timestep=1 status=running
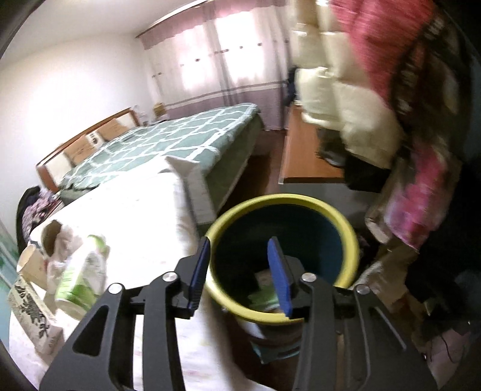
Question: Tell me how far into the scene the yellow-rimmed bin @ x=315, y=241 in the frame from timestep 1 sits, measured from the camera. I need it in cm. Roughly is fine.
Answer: 32 cm

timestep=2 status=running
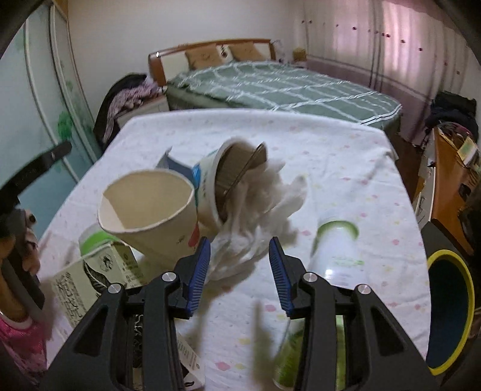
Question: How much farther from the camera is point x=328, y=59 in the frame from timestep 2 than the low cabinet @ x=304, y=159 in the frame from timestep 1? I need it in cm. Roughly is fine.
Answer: 140 cm

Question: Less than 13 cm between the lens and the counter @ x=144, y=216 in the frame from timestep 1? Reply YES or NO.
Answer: NO

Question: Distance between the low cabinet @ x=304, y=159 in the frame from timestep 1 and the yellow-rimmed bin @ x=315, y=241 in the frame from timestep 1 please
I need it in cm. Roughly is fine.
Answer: 45 cm

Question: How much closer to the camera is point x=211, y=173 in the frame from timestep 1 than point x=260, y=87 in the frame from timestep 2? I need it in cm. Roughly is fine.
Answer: 18 cm

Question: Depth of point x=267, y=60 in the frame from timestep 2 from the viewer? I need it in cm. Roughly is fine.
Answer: 218 cm

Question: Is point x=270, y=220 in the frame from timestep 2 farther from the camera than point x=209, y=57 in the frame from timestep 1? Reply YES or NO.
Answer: NO

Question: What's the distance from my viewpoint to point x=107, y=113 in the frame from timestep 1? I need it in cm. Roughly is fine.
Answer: 215 cm

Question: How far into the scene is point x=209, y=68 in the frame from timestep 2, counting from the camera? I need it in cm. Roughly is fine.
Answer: 169 cm

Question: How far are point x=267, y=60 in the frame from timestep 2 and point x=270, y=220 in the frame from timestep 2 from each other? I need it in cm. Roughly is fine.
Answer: 291 cm

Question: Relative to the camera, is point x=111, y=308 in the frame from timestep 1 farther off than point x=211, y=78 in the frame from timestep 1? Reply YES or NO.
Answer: NO

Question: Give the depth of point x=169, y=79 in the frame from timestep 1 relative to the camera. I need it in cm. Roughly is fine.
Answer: 268 cm

